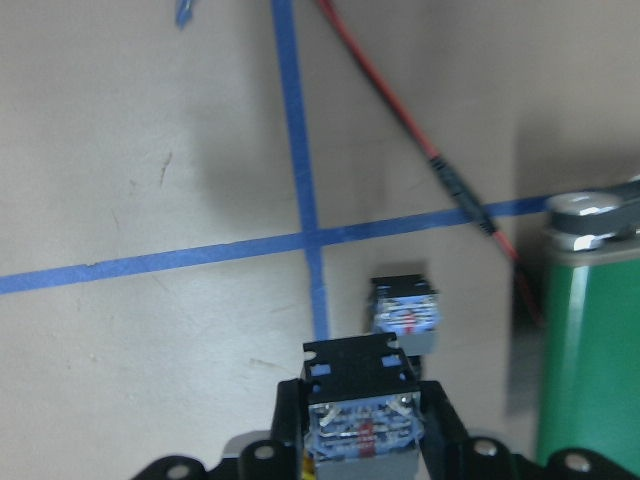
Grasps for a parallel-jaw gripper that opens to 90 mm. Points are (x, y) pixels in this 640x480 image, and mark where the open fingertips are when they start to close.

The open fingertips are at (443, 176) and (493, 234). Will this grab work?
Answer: No

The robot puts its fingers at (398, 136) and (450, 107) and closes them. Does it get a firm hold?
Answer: No

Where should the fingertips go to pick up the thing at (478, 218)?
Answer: [[436, 208], [484, 179]]

